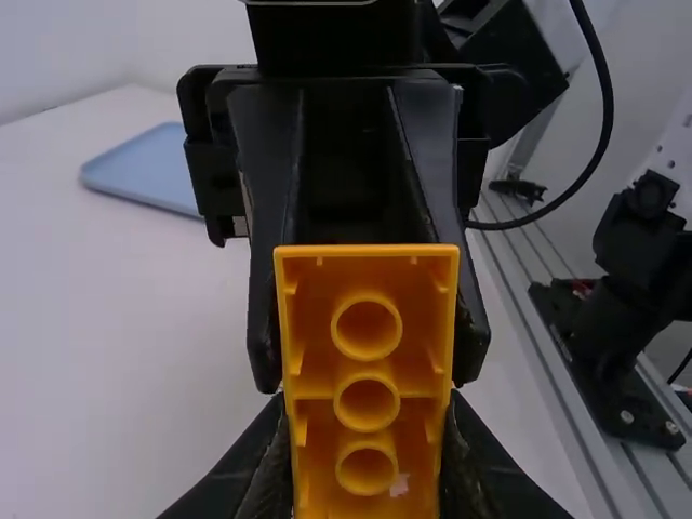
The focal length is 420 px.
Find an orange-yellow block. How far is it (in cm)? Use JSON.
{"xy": [366, 310], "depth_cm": 8.0}
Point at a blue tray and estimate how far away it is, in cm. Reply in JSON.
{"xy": [145, 170], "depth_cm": 53.1}
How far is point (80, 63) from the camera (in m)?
0.67
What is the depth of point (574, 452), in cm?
34.6
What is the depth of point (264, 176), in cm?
9.8
